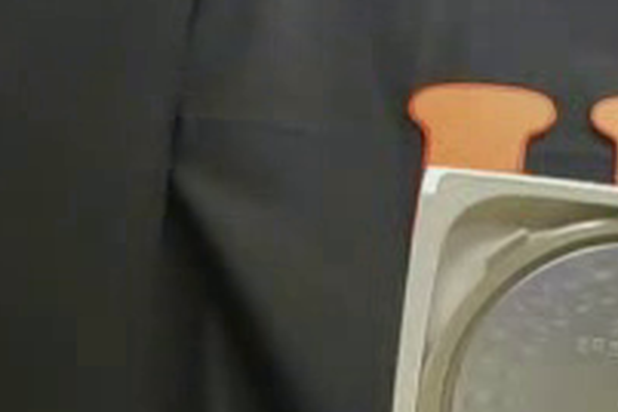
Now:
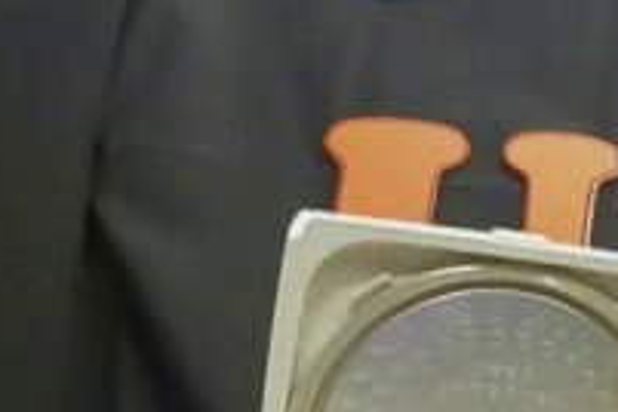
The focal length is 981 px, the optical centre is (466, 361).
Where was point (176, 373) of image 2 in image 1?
[265, 347]
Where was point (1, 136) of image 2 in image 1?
[79, 112]
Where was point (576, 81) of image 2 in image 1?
out of view
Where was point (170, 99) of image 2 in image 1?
[249, 72]
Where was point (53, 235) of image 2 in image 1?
[135, 210]
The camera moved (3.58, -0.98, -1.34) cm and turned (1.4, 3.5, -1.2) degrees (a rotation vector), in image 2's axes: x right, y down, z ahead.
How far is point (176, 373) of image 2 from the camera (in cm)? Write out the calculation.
Same point in image 1: (265, 347)
Lens distortion: too large to triangulate
Depth by eye ~ 98.9 cm
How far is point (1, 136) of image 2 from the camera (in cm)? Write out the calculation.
Same point in image 1: (79, 112)
Lens distortion: too large to triangulate
Depth by eye ~ 87.6 cm
